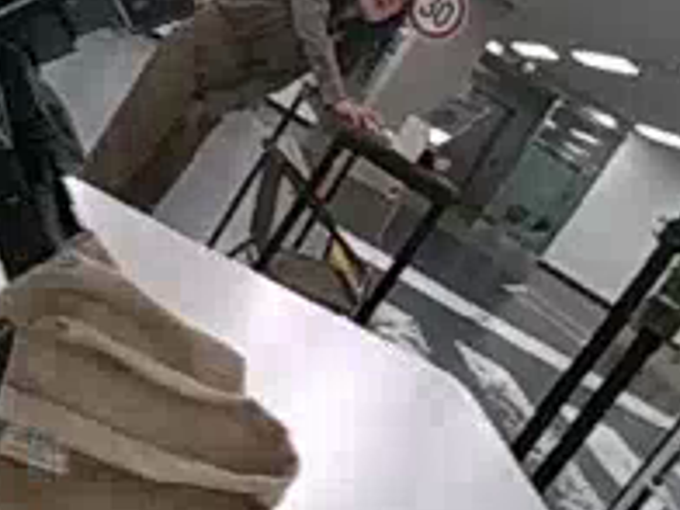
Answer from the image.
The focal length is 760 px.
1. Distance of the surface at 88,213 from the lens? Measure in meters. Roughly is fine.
0.7
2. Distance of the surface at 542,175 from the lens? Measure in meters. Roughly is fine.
8.5
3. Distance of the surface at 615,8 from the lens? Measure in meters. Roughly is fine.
6.2
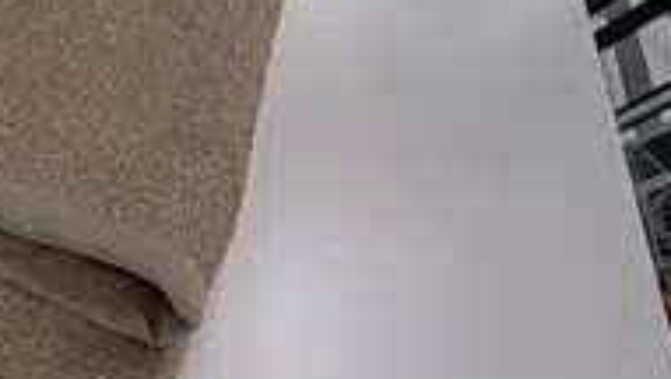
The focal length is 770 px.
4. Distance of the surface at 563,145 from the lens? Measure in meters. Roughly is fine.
0.5
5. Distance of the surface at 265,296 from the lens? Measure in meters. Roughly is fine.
0.3
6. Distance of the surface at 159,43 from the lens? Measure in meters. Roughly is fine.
0.3
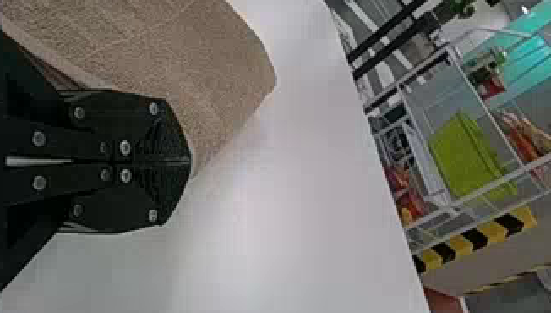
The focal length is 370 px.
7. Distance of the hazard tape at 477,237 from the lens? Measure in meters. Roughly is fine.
1.9
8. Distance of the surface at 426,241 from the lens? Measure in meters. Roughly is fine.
1.7
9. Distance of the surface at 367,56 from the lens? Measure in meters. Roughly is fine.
4.6
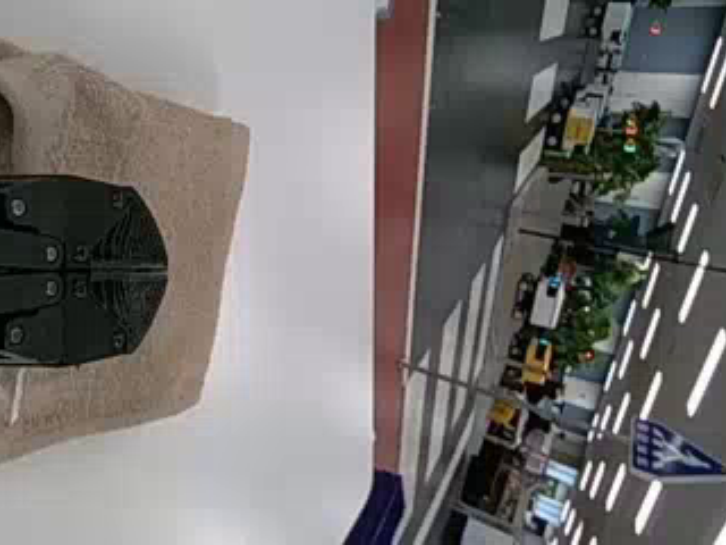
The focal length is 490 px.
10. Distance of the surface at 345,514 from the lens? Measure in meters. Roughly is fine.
0.8
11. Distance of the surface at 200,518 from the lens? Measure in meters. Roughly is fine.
0.4
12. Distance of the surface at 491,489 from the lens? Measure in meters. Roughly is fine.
8.2
